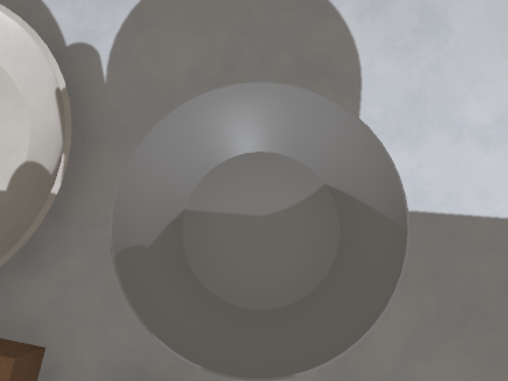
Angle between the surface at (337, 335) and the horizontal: 59 deg
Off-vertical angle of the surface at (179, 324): 34 deg
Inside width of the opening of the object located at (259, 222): 18.1 centimeters
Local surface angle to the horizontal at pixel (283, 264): 0 deg
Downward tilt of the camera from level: 81 deg
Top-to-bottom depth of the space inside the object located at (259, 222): 5.1 centimeters
